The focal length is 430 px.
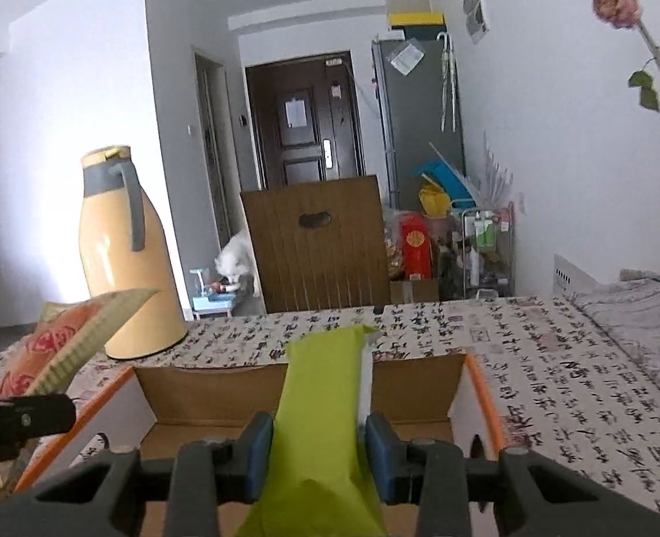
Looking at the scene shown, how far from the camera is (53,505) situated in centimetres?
5.3

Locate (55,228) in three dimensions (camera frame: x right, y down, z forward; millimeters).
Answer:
(-2058, -360, 2769)

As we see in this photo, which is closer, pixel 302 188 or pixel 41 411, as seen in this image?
pixel 41 411

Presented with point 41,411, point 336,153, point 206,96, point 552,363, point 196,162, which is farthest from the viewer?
point 336,153

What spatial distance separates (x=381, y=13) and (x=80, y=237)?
4588mm

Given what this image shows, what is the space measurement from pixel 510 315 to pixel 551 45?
1.134 metres

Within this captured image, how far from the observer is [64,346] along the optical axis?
0.179 meters

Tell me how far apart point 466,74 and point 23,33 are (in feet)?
10.762

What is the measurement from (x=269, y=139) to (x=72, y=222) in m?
2.541

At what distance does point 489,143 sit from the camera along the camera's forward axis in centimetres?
219.3

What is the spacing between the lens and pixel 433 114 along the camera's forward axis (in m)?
2.834

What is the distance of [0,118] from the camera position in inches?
100.26

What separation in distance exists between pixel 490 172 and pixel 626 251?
142.3 cm

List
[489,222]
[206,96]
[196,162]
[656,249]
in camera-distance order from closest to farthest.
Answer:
[656,249]
[489,222]
[196,162]
[206,96]

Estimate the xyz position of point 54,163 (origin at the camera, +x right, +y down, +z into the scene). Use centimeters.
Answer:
(-199.9, -83.1, 262.9)

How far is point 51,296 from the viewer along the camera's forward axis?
2.938m

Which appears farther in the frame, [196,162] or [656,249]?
[196,162]

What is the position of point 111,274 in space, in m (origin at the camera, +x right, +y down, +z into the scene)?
(-0.305, 0.002, 0.549)

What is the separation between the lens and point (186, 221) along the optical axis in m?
2.961

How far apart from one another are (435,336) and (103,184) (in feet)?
1.640

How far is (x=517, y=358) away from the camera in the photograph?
0.455 meters

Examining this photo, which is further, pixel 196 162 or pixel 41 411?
pixel 196 162

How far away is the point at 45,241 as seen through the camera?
9.207 feet
